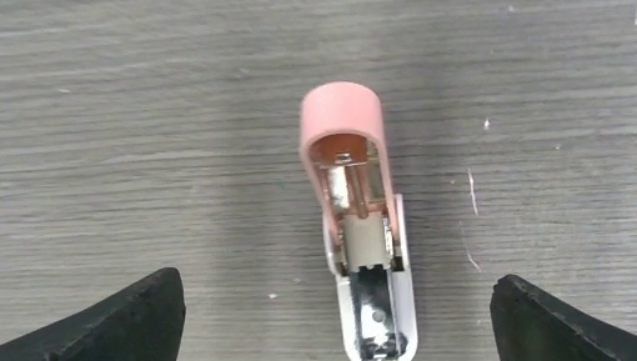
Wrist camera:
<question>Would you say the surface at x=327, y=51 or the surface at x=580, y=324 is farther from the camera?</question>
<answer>the surface at x=327, y=51</answer>
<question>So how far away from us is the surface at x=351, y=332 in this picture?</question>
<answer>~19.4 cm</answer>
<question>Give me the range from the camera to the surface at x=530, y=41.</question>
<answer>~19.2 cm</answer>
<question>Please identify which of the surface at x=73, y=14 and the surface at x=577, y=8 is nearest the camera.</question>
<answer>the surface at x=577, y=8</answer>
